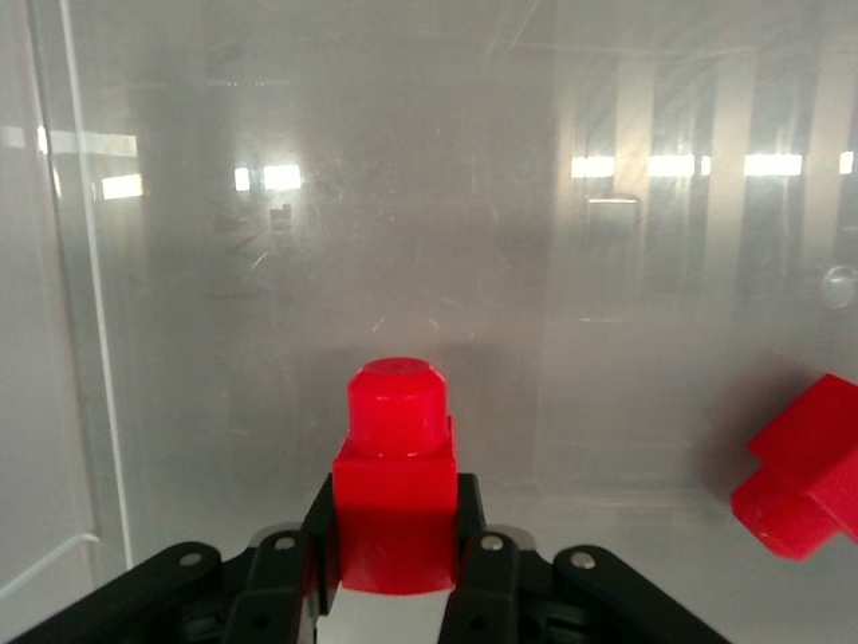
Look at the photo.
> What's the biggest dimension of the red block? Tell me briefly.
Looks like 2.4 inches.
